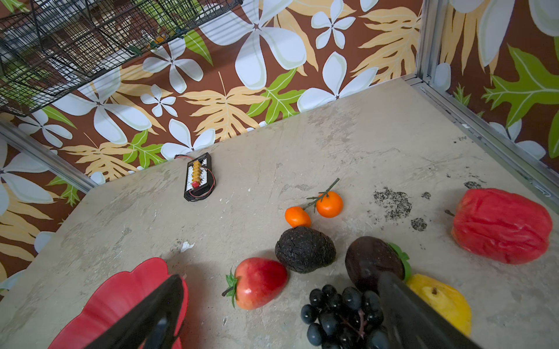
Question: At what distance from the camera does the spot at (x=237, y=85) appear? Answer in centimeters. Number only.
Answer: 55.0

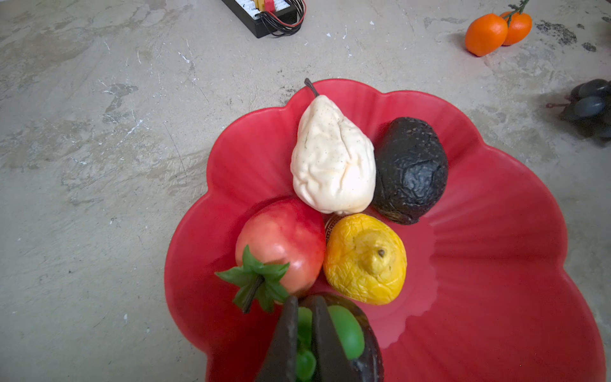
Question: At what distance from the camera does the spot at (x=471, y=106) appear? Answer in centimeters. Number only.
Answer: 25.3

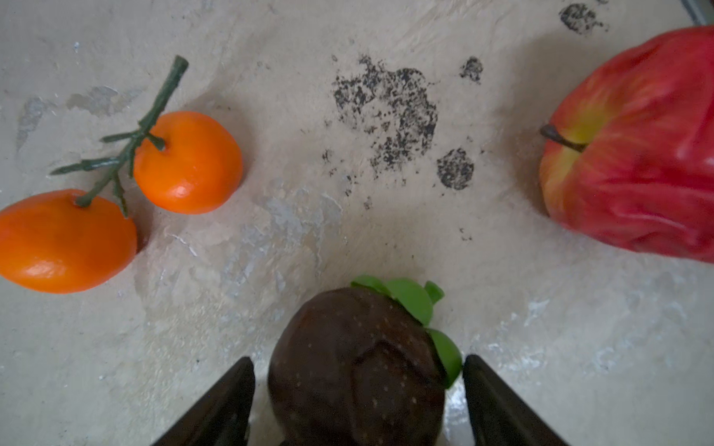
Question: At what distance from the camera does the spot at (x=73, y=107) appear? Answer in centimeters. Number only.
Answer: 14.0

